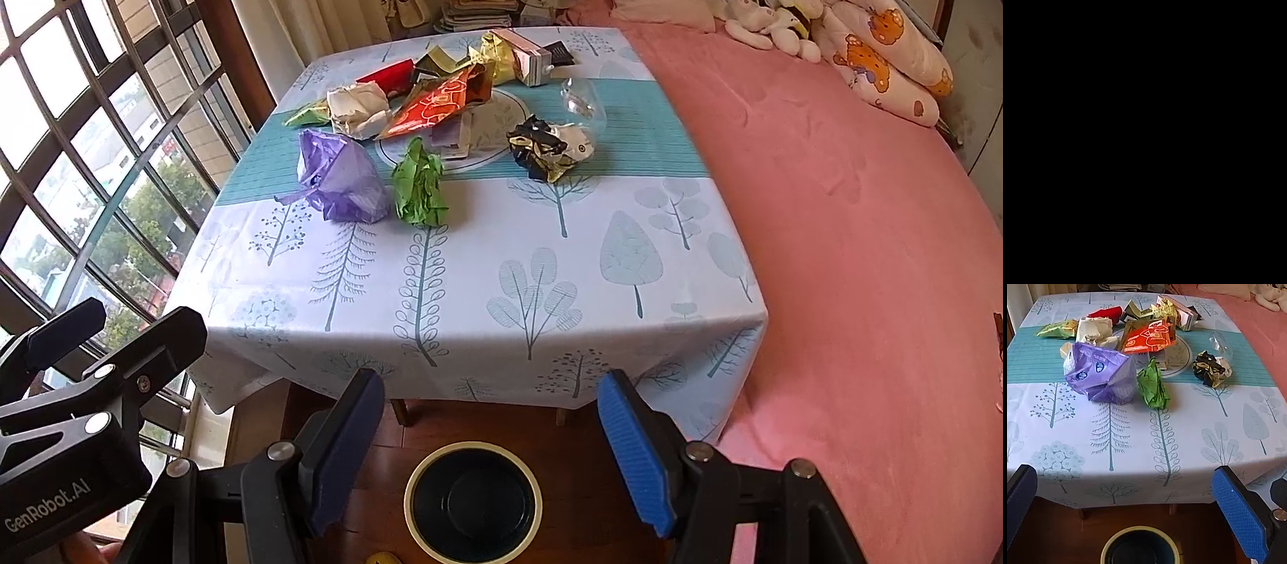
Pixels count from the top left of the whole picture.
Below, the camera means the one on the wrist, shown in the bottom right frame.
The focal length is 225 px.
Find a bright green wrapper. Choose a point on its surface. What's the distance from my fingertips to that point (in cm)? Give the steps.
Where the fingertips would meet: pixel (1125, 463), depth ≈ 13.1 cm
Bright green wrapper: pixel (1153, 386), depth ≈ 36.9 cm
Forward = object depth - fingertip depth = 36.9 - 13.1 = 23.8 cm
Right of the fingertips ≈ 4.6 cm
Down from the fingertips ≈ -6.6 cm
Total distance = sqrt(forward^2 + right^2 + down^2) = sqrt(23.8^2 + 4.6^2 + (-6.6)^2) = 25.1 cm
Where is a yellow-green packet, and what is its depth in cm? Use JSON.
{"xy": [1056, 329], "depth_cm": 50.8}
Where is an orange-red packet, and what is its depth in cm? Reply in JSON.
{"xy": [1150, 337], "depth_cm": 44.1}
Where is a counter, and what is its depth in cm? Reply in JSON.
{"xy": [1078, 435], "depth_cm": 35.8}
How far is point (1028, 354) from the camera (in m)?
0.49
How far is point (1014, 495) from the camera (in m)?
0.09
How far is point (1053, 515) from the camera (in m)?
0.84
